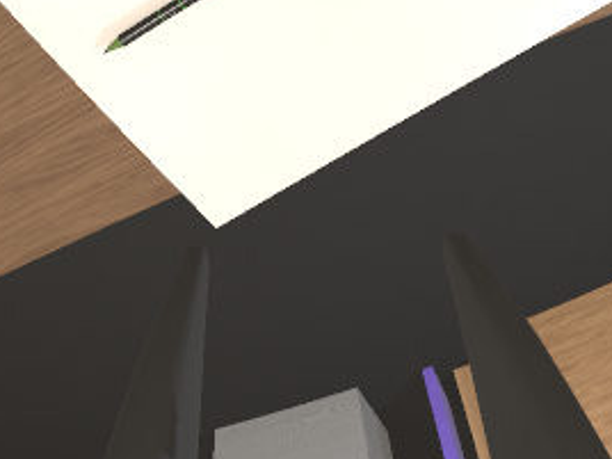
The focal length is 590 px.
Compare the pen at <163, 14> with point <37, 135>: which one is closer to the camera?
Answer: the pen at <163, 14>
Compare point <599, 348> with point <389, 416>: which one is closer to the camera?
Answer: point <599, 348>
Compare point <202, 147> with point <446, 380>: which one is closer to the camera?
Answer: point <202, 147>
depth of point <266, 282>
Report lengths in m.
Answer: 1.84 m
